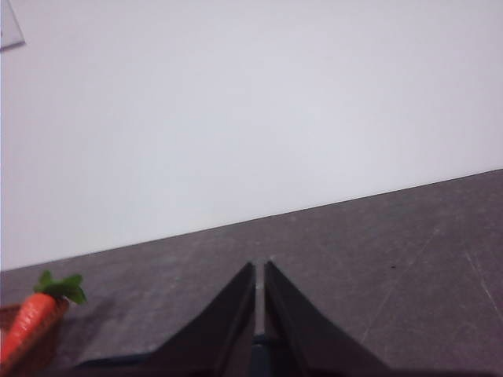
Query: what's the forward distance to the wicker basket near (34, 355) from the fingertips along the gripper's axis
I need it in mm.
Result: The forward distance from the fingertips along the approach axis to the wicker basket near (34, 355) is 206 mm.
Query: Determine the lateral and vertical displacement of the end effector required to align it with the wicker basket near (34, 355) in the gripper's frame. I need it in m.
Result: Aligning the claw with the wicker basket near (34, 355) in the end effector's frame takes 0.258 m to the left and 0.256 m down.
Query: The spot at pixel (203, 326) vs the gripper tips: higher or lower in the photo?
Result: The spot at pixel (203, 326) is lower in the photo.
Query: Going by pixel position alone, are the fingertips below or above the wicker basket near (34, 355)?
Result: In the picture, the fingertips are above the wicker basket near (34, 355).
